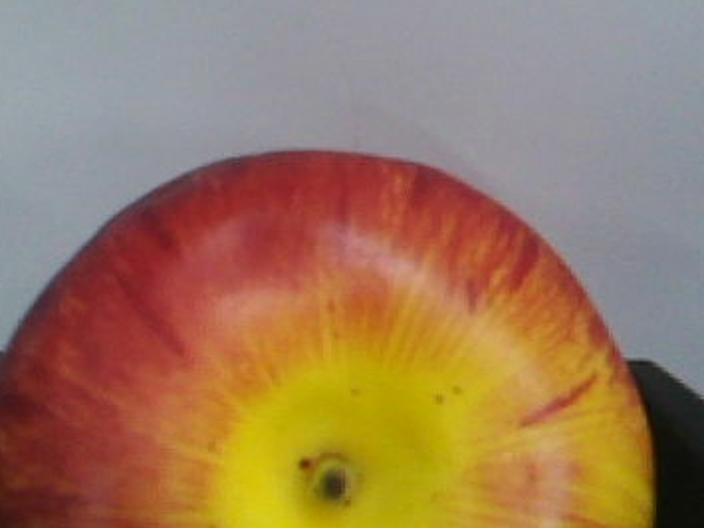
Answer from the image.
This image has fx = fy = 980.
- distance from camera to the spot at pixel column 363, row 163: 10.5 cm
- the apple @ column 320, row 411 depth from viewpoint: 9.4 cm
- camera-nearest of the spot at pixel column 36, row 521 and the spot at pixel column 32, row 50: the spot at pixel column 36, row 521
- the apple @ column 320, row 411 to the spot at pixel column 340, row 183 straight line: 2.3 cm
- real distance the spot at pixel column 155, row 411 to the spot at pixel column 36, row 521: 1.8 cm
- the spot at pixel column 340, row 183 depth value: 10.2 cm
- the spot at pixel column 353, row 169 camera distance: 10.3 cm
